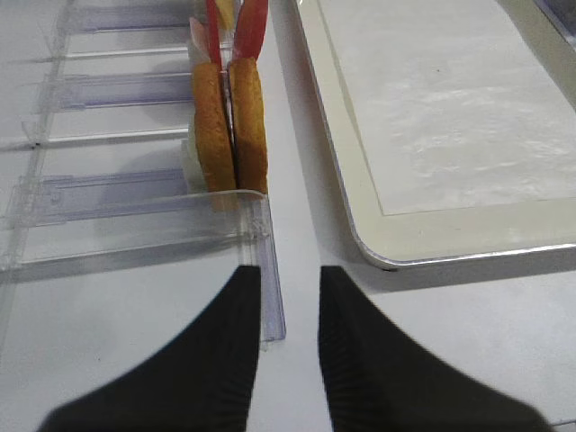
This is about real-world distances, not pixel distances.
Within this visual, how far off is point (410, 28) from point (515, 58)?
108 mm

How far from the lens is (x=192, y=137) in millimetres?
269

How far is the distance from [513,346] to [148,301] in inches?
9.33

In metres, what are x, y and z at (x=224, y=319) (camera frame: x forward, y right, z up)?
(0.087, -0.013, -0.024)

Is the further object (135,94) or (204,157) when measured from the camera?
(135,94)

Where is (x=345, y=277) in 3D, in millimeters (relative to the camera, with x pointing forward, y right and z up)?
(106, 13, -20)

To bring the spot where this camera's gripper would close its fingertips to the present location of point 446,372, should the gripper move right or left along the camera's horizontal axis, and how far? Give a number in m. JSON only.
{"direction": "right", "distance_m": 0.023}

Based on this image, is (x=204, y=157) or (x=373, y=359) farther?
(x=204, y=157)

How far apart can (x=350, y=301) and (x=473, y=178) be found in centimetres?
29.8

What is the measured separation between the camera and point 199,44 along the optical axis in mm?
350

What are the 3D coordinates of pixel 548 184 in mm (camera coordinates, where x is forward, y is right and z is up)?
(357, 208, 8)

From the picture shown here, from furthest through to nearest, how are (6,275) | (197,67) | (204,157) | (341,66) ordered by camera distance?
(341,66), (6,275), (197,67), (204,157)

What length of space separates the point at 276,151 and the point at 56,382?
0.724ft

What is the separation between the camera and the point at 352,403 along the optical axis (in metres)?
0.074

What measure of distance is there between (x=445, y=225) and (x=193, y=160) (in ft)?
0.623

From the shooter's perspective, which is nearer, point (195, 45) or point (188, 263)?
point (188, 263)

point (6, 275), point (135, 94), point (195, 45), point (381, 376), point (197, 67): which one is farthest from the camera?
point (135, 94)

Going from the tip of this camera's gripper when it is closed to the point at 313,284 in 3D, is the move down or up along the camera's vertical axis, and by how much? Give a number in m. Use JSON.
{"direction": "down", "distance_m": 0.033}

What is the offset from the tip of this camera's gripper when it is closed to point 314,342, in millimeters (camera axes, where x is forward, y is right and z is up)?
(159, 15, -65)

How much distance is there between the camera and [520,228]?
33.3cm

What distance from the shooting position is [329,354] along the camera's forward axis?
101 mm

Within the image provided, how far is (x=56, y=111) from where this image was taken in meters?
0.382

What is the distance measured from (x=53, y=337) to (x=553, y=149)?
0.405m

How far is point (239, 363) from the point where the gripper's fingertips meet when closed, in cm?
4.2

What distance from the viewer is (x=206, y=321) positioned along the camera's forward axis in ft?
0.282

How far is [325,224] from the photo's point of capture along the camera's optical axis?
0.329 meters

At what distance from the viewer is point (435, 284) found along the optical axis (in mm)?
306
